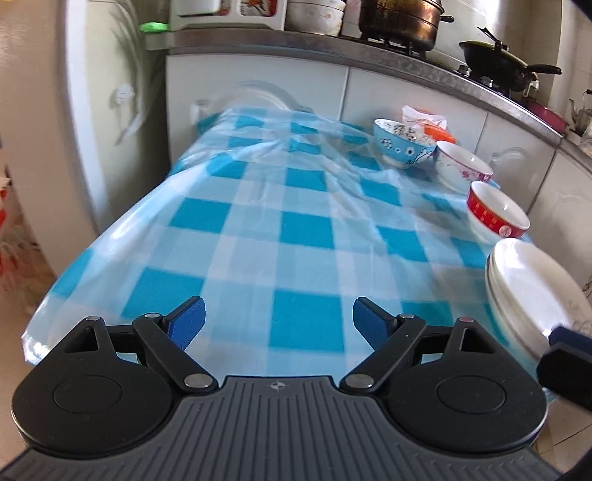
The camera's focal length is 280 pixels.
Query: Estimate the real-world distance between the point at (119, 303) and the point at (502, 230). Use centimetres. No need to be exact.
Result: 46 cm
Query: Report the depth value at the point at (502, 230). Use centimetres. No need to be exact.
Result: 30 cm
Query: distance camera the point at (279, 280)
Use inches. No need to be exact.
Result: 9 in
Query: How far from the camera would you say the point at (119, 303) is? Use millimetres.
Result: 190 mm
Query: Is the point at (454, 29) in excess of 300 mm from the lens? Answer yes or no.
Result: yes
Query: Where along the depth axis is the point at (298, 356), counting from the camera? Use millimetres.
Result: 185 mm
